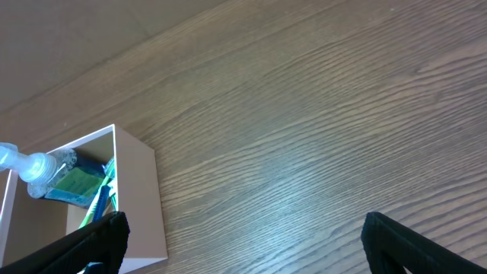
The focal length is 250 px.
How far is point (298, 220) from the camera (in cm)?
33.0
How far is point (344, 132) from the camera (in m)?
0.366
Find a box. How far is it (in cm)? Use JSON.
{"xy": [38, 221], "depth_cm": 38.3}
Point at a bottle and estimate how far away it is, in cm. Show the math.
Location: (63, 176)
Endpoints: (44, 198), (53, 152)
Apparent span = √((53 - 44)² + (198 - 152)²) = 47 px
True span ≈ 6.7 cm
Depth = focal length × true span / apparent span = 250 × 6.7 / 47 = 35.6 cm
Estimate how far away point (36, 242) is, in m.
0.371
